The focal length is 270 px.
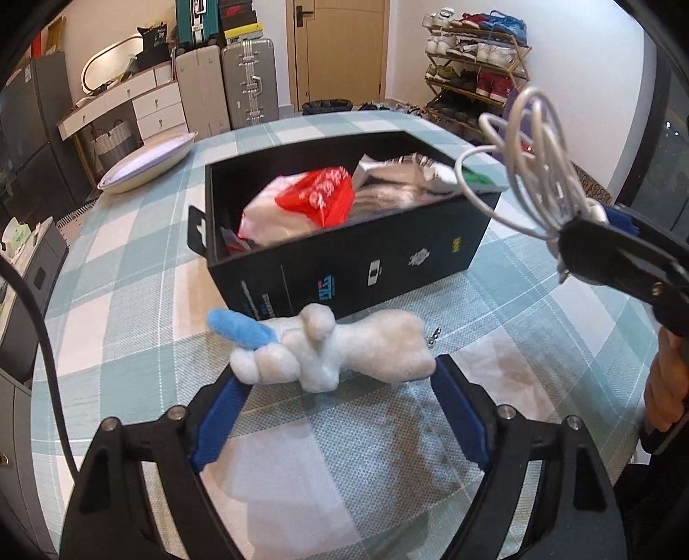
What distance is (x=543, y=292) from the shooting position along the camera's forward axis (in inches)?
7.35

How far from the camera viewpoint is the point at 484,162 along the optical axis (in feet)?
1.166

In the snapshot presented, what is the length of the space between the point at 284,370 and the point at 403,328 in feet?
0.176

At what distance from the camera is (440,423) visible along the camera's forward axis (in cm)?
12.7

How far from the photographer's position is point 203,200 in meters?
0.265

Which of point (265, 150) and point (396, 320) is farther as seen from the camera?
point (265, 150)

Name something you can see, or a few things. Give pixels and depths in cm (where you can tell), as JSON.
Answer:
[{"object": "black box", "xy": [345, 263], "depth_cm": 13.2}, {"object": "plush toy", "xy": [332, 353], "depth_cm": 10.5}, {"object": "shallow oval dish", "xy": [147, 160]}, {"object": "red plastic bag", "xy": [319, 198], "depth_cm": 12.3}, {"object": "checked tablecloth", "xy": [142, 310], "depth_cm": 16.8}]

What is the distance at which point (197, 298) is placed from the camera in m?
0.178

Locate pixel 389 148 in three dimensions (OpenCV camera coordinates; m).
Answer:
(0.042, -0.127, 0.218)

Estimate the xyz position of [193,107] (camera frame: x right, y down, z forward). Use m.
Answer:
(-0.999, -1.188, 1.249)

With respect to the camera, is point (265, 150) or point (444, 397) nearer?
point (444, 397)

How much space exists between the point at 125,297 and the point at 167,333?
74mm

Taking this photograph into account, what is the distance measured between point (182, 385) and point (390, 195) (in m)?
0.173

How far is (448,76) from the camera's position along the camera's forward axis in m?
1.177

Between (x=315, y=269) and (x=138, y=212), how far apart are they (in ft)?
0.989

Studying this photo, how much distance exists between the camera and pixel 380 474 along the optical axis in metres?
0.110

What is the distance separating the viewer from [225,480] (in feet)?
0.335

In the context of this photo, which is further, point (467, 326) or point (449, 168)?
point (467, 326)
